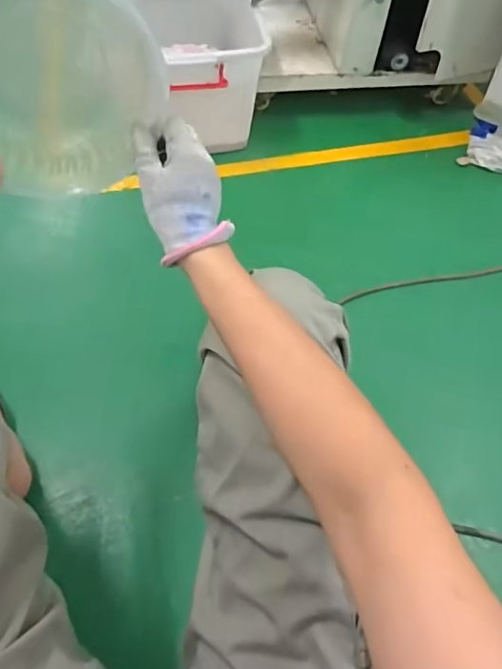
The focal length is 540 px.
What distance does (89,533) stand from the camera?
90.7cm

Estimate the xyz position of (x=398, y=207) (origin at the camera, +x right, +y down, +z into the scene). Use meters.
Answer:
(0.417, -0.364, 1.470)

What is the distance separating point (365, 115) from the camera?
5.042 feet

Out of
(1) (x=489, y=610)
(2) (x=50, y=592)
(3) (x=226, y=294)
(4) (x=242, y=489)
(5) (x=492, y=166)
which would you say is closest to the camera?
(1) (x=489, y=610)

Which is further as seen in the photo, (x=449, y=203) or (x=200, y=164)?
(x=449, y=203)

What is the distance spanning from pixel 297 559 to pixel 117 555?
52.8 cm

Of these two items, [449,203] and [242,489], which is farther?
[449,203]

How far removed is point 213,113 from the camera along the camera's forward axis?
1.193 metres

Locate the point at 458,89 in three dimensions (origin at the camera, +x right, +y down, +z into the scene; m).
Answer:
(0.646, -0.762, 1.548)

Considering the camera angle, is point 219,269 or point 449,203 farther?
point 449,203

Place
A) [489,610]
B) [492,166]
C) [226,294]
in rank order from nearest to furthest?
[489,610] < [226,294] < [492,166]

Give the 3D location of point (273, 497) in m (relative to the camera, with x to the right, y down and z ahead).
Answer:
(0.018, 0.124, 0.462)

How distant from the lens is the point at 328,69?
1383 millimetres

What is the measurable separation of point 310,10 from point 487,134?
0.685 meters

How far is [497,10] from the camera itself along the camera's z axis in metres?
1.240

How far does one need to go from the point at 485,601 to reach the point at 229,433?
0.748ft

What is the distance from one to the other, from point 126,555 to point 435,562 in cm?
67.5

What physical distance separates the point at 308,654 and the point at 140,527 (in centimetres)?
49.2

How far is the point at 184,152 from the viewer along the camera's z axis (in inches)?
18.23

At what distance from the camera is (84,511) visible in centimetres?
91.8

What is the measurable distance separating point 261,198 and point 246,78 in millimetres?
344

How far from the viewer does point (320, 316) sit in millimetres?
491

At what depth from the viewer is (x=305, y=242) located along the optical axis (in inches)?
58.90
